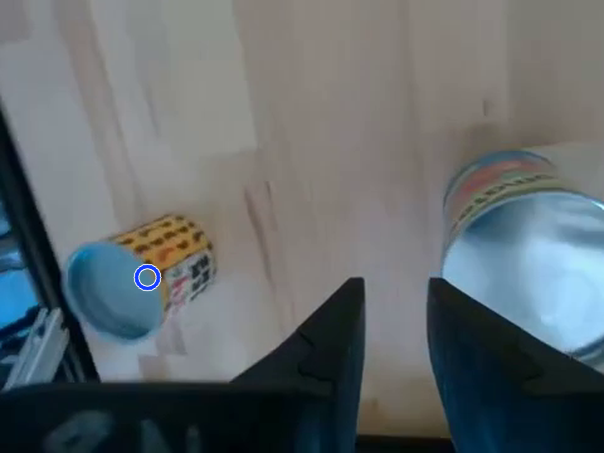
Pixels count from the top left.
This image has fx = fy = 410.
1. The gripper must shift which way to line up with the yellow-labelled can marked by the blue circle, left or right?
From what I can see, left.
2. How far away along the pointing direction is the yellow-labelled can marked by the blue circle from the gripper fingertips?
10.2 cm.
